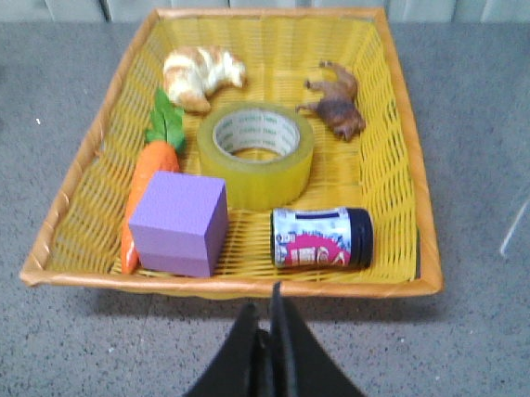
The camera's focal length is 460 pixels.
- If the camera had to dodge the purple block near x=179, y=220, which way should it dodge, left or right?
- Right
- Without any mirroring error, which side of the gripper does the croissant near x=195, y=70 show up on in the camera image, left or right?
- Left
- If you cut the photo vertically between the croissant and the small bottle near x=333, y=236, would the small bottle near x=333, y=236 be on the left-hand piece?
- No
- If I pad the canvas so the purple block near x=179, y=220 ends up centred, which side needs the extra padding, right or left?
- Left
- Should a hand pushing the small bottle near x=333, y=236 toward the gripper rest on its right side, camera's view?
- Yes
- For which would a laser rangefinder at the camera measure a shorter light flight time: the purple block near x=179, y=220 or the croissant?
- The purple block
